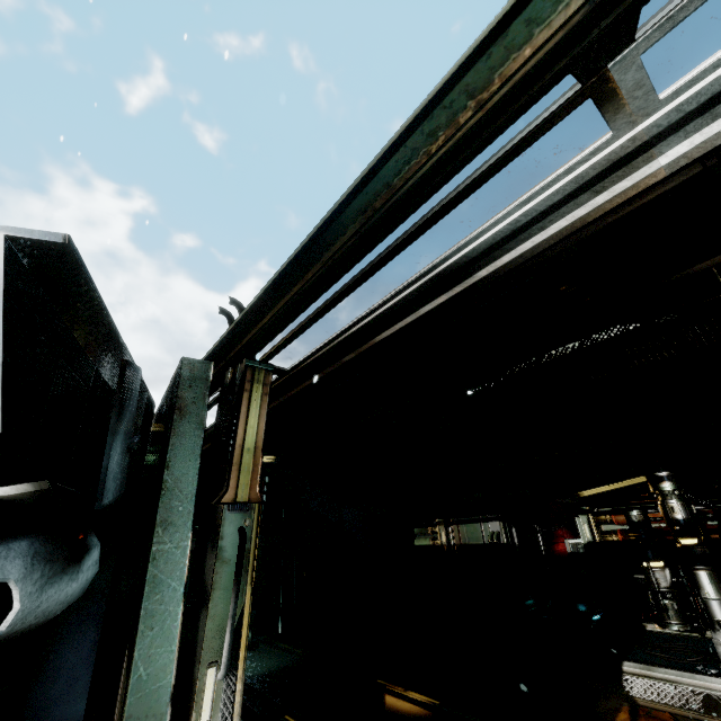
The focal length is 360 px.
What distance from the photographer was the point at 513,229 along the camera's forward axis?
2.37m

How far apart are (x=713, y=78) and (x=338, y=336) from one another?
9.22ft

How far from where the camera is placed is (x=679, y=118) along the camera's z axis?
5.81ft

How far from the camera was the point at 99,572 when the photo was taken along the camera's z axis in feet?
5.63

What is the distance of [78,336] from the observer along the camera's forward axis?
1507 mm

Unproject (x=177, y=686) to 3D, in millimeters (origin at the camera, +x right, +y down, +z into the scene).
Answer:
(-728, 1298, 1435)

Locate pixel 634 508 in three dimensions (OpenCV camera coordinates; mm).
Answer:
(5264, 2843, 6918)

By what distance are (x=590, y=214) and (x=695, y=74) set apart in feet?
2.55

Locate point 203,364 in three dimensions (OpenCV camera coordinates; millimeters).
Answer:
(-789, 20, 1810)

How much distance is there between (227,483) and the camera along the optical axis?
4.95 ft

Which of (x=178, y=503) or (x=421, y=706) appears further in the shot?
(x=421, y=706)

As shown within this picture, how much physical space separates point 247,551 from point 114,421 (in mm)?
793

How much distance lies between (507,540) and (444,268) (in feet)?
27.0

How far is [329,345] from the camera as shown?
12.0 ft

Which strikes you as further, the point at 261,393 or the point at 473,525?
the point at 473,525

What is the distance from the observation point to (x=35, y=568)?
1168mm

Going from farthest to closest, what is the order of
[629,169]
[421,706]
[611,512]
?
1. [611,512]
2. [421,706]
3. [629,169]

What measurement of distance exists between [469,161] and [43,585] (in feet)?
6.88

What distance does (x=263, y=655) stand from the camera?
7.96 m

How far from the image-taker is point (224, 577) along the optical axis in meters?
1.43

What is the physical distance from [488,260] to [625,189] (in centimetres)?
86

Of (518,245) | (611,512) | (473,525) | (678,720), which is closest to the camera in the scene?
(518,245)

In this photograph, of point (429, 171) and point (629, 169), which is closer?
point (429, 171)
